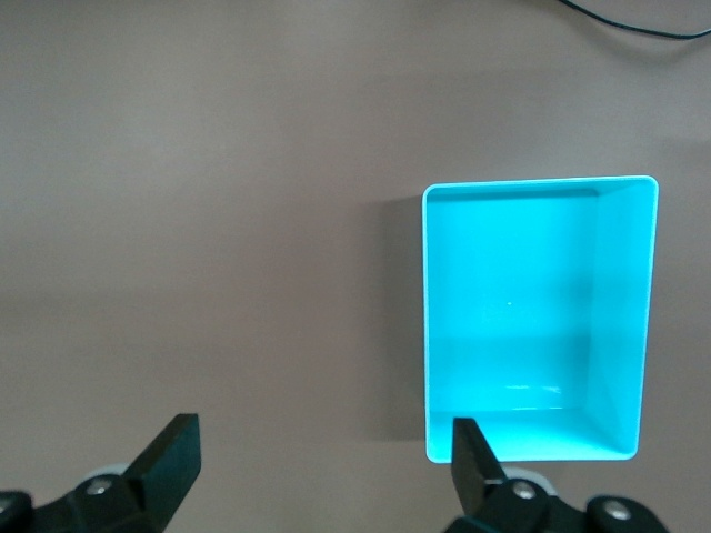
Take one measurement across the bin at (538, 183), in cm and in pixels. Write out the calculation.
Real span: about 25.2 cm
Edge pixels: (424, 321), (648, 318)
Apparent span = sqrt((648 - 424)^2 + (321 - 318)^2) = 224 px
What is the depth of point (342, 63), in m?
0.520
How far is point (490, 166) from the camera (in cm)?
53.4
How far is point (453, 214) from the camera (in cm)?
54.6
